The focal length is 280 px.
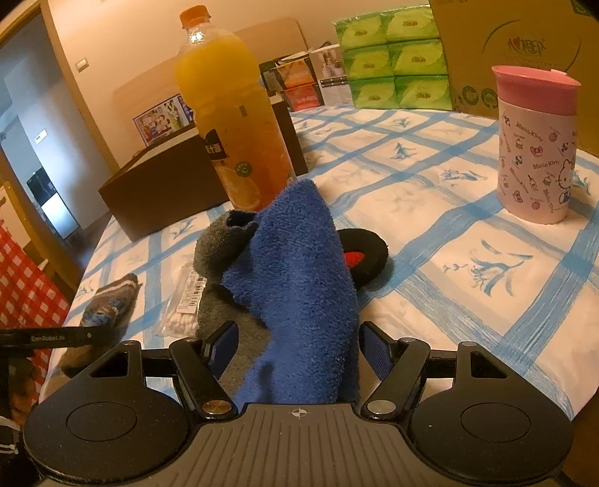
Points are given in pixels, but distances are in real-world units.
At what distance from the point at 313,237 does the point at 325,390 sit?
0.078m

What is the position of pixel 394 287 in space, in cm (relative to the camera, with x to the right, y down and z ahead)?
(7.2, 2.2, 20.3)

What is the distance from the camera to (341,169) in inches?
15.07

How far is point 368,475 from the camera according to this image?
0.126ft

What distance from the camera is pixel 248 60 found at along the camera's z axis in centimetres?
22.7

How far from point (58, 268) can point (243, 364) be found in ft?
5.322

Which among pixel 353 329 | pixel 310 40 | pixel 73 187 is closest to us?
pixel 353 329

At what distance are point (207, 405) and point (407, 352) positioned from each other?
67mm

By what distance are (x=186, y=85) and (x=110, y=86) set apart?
1.768 meters

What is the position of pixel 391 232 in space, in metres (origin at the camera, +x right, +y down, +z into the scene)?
(0.085, -0.024, 0.248)

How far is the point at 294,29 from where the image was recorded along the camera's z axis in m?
1.501

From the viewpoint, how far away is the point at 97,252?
0.491 m

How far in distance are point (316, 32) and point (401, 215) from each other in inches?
72.81

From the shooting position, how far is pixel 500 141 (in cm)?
20.1

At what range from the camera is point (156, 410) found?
54 millimetres

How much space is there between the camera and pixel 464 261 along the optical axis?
0.193 m

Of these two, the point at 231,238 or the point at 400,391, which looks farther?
the point at 231,238

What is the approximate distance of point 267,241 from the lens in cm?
17.0

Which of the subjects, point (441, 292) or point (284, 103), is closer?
point (441, 292)

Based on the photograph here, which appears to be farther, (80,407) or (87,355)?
(87,355)

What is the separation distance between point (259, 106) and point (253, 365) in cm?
23.7

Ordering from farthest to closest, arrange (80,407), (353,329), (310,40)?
(310,40), (353,329), (80,407)

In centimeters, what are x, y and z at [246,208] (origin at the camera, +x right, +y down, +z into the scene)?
(-5.9, -5.7, 31.2)
